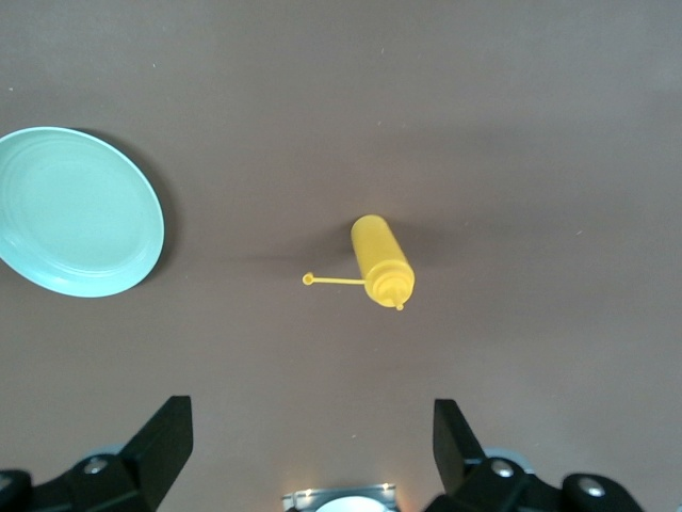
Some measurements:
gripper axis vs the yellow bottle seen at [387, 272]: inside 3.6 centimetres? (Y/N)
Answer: N.
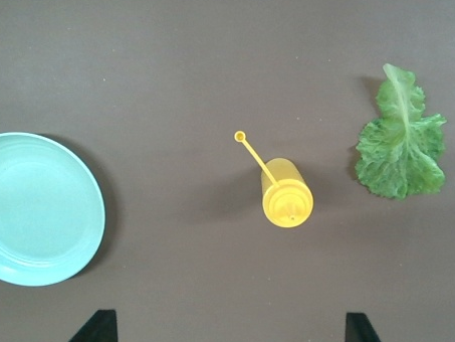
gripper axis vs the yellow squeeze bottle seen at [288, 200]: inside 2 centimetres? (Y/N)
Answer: N.
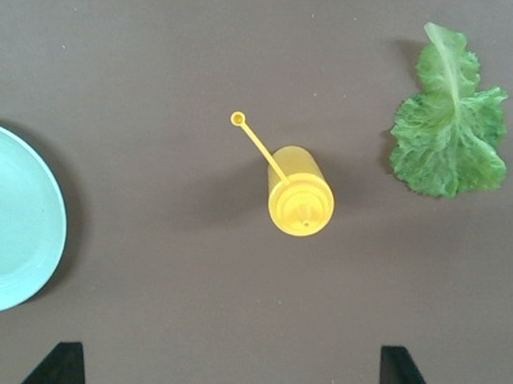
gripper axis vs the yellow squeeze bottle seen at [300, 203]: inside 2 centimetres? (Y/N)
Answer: N.
